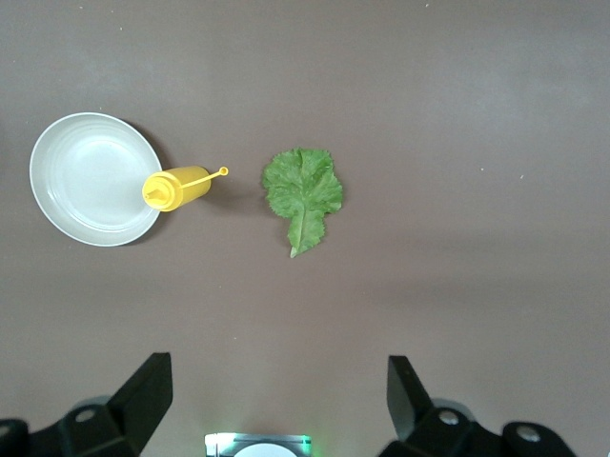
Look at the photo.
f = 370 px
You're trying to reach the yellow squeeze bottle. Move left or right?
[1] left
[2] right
1
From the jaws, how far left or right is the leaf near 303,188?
Right: 9 mm
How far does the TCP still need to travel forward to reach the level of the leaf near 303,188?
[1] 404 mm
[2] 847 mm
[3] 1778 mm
1
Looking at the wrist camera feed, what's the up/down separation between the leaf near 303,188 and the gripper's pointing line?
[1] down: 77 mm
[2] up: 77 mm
2
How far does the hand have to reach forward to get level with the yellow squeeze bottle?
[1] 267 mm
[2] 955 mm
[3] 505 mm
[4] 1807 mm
1
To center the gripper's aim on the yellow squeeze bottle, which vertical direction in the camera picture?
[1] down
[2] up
2
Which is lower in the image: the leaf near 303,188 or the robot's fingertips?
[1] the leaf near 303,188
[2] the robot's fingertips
2
